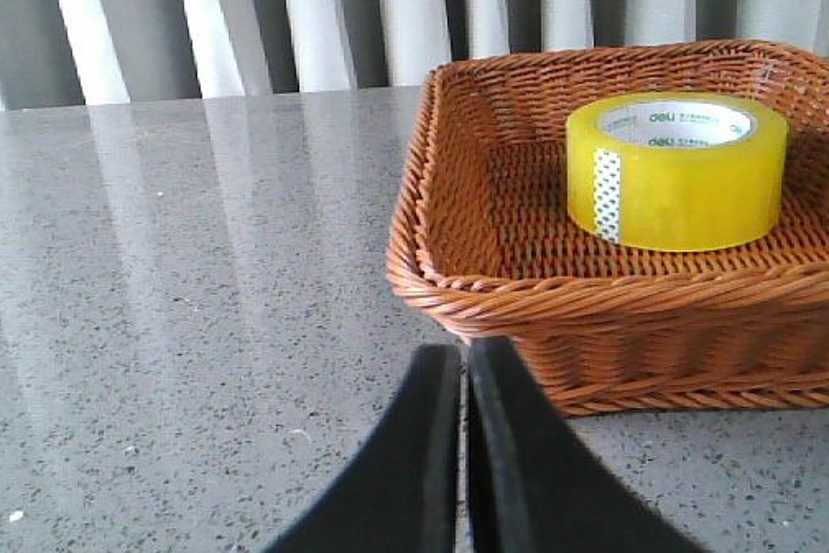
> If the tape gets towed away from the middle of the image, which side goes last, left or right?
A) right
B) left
B)
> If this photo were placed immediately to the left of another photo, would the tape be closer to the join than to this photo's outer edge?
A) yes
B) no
A)
